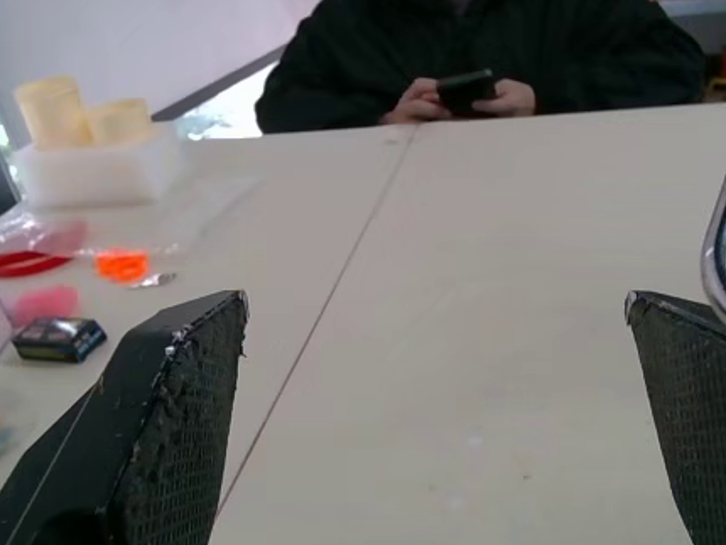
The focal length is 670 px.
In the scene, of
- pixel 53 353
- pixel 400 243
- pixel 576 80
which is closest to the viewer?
pixel 53 353

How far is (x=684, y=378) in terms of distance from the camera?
0.085 metres

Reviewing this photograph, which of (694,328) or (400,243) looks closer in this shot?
(694,328)

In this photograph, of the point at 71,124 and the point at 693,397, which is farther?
the point at 71,124

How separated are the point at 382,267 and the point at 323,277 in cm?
3.9

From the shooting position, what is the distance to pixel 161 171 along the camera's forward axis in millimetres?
605

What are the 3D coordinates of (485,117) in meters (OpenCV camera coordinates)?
(0.160, -0.203, 0.872)

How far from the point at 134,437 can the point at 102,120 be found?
576 millimetres

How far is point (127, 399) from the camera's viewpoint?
6.8cm

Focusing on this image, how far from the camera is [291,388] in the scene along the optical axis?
1.111 feet

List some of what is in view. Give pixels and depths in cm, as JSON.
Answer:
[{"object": "person", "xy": [485, 9], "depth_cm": 95.9}]

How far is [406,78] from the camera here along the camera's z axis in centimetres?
95.0

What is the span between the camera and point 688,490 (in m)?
0.085

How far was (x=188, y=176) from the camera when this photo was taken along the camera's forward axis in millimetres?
645

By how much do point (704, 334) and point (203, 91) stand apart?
1.251 metres

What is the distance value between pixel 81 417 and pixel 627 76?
0.980 m

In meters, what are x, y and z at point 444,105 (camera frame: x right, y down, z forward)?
(0.108, -0.219, 0.874)

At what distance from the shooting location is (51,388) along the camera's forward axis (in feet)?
1.175
